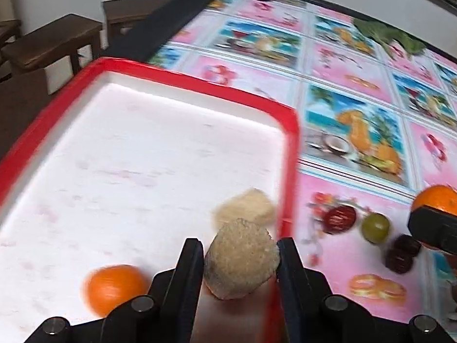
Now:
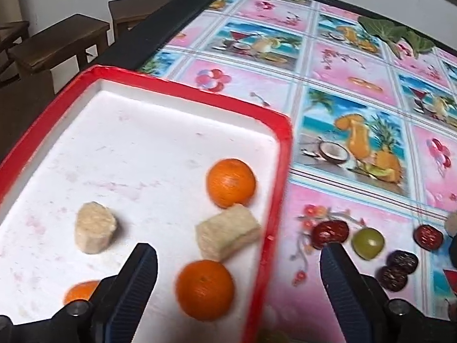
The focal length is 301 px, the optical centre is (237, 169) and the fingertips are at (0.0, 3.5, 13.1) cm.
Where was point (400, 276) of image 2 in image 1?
[406, 258]
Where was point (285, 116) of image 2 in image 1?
[292, 109]
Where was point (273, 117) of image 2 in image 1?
[281, 110]
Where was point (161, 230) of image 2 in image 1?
[177, 215]
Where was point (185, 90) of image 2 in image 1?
[194, 83]
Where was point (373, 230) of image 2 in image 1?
[380, 215]
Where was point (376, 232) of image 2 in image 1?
[383, 217]
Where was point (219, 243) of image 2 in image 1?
[240, 226]
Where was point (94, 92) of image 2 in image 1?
[101, 83]
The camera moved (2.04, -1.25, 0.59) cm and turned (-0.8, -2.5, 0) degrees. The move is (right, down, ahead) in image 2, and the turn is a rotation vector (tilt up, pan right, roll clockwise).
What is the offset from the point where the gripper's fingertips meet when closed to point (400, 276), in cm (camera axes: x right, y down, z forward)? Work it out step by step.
Match in image 1: (406, 258)
Lens distortion: too large to triangulate
Depth by eye ≈ 19.4 cm
Right of the camera ≈ 12.3 cm
Down from the camera ≈ 8.1 cm
From the fingertips = (right, down, depth) − fingertips = (12.3, 8.1, 19.4) − (0.0, 3.5, 13.1) = (12.3, 4.6, 6.3) cm
Would closing now pinch that exact spot? no
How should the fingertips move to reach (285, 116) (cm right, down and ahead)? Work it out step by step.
Match in image 1: (292, 109)
Lens distortion: small
Corrected for the turn = (292, 109) rotated by (0.8, 2.5, 0) degrees = (306, 104)
Parallax in x = 306 − 285 = 21 px
Pixels from centre = 306 − 237 = 69 px
Depth = (focal length × move right − pixels from centre × move ahead) / parallax = (301 × 2.04 − 69 × 0.59) / 21 = (614.04 − 40.71) / 21 = 573.33 / 21 = 27.3 cm
Right of the camera = (x − centre x) × depth / focal length = (285 − 237) × 27.3 / 301 = 4.4 cm
Down from the camera = (y − centre y) × depth / focal length = (116 − 169) × 27.3 / 301 = -4.8 cm
From the fingertips = (right, down, depth) − fingertips = (4.4, -4.8, 27.3) − (0.0, 3.5, 13.1) = (4.4, -8.3, 14.2) cm
Would closing now pinch that exact spot? no
